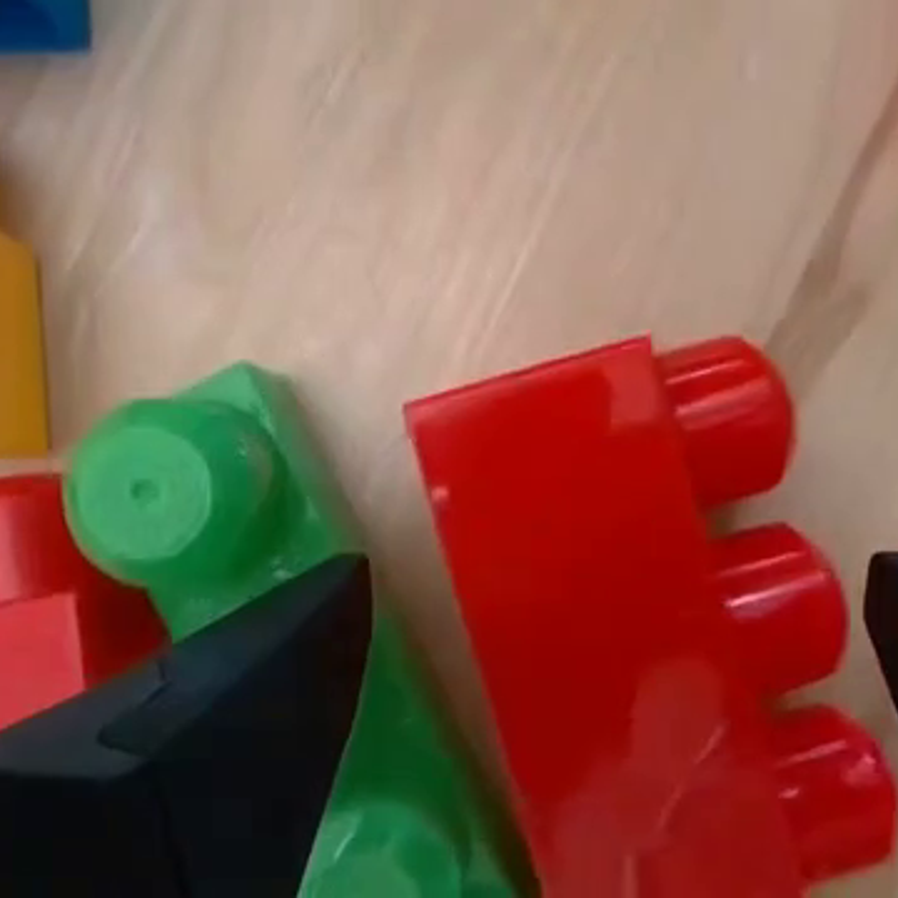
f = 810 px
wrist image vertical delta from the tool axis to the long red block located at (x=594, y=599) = 0.4 centimeters down
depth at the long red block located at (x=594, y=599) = 11.6 centimeters
